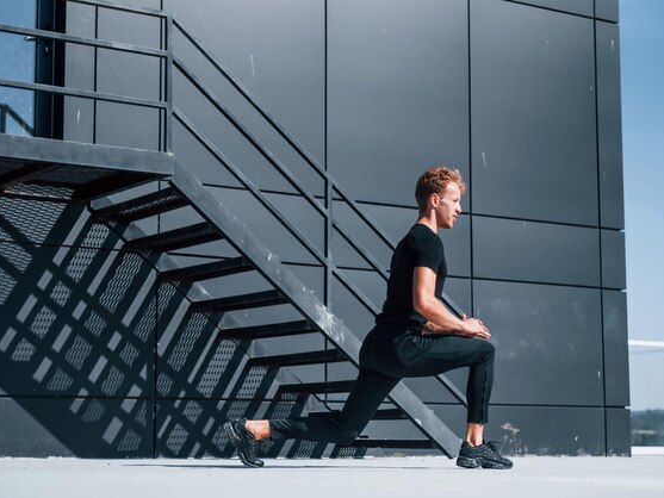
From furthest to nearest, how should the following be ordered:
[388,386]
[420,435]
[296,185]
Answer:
[420,435], [296,185], [388,386]

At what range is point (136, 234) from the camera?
39.8ft

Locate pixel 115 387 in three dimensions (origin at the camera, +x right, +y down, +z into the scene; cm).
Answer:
(-196, 126, 1190)

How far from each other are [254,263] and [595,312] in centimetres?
599

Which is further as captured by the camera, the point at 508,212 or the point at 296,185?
the point at 508,212

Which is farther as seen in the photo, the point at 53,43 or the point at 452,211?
the point at 53,43

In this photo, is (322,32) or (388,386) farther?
(322,32)

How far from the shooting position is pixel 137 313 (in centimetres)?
1211

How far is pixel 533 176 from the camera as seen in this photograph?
15.1m

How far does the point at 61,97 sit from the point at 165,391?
9.35 ft

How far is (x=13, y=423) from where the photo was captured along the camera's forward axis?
11340 millimetres

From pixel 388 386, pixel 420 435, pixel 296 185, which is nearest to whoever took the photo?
pixel 388 386

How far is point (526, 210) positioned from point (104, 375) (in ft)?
18.3

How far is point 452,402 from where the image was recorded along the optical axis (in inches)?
558

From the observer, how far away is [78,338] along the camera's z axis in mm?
11786

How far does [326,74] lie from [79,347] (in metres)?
3.96

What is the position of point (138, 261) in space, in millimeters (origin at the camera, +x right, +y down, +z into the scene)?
(-1786, 116, 12162)

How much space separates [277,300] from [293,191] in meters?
2.37

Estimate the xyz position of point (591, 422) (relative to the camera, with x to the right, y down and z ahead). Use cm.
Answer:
(301, 201, 1526)

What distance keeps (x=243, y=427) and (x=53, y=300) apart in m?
3.23

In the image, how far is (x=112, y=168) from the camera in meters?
10.4

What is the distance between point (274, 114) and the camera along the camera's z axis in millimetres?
13234

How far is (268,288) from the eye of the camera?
12.9 m
